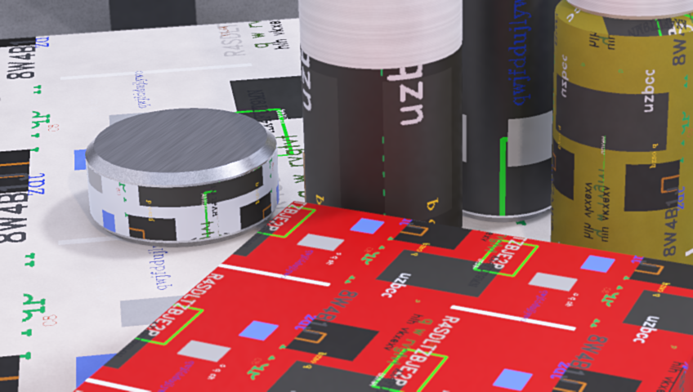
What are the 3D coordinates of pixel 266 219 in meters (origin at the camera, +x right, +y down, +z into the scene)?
(-0.035, 0.010, 0.809)

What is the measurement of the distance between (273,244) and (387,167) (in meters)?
0.056

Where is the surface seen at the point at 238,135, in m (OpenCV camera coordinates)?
(-0.048, -0.027, 0.807)

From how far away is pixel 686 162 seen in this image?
0.683m

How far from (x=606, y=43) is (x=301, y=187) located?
8.59 inches

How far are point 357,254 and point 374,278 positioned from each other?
0.79 inches

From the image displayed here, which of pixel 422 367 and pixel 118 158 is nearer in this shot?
pixel 422 367

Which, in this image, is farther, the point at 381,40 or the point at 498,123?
the point at 498,123

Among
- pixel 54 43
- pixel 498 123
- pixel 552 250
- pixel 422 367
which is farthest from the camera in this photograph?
pixel 54 43

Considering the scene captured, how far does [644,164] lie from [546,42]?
0.352 ft

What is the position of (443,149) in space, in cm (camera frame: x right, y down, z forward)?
(3.6, -1.7, 66.9)

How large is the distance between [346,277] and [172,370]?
0.081 meters

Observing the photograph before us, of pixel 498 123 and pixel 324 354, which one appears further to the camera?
pixel 498 123

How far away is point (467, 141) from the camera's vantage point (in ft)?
2.576

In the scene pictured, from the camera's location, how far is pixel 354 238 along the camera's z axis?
638 mm

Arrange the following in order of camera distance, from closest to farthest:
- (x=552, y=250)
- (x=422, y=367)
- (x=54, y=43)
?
(x=422, y=367) → (x=552, y=250) → (x=54, y=43)

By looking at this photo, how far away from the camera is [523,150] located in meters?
0.782

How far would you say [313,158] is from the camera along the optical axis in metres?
0.676

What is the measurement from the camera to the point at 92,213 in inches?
31.59

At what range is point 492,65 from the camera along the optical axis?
2.513ft

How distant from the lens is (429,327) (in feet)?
1.887

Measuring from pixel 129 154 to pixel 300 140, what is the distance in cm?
12.7

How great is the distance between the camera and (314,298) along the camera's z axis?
1.955 ft
